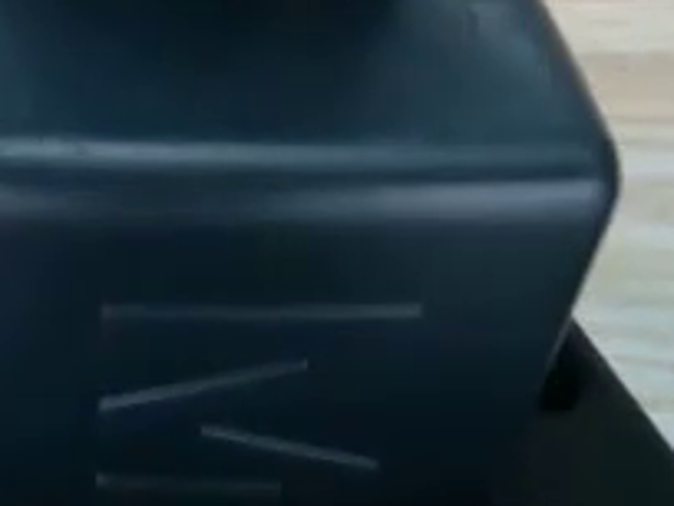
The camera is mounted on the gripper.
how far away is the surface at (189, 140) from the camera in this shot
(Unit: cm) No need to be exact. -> 6 centimetres
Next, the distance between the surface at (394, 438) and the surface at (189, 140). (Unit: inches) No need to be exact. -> 1 inch
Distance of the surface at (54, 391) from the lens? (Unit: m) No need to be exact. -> 0.06 metres
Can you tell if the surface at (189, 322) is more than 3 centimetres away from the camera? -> yes
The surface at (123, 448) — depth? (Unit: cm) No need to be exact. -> 7 centimetres
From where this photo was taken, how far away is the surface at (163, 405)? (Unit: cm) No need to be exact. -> 7 centimetres
